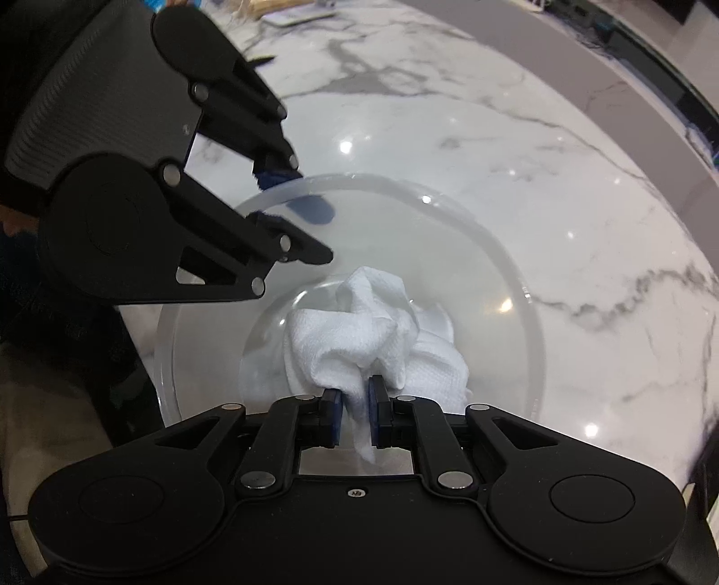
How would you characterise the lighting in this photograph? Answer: Bright, with small glossy reflections
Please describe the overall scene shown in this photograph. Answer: A black robotic gripper in the foreground is positioned over a crumpled white cloth on a round, translucent dish. A second black gripper reaches in from the left, near the edge of the dish. The dish rests on a white, marble-patterned surface with grey veining.
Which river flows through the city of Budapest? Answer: The Danube
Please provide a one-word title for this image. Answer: Gripping
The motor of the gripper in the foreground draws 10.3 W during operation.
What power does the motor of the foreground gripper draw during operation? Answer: The motor of the foreground gripper draws 10.3 W during operation.
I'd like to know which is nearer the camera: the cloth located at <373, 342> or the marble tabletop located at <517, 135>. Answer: the cloth
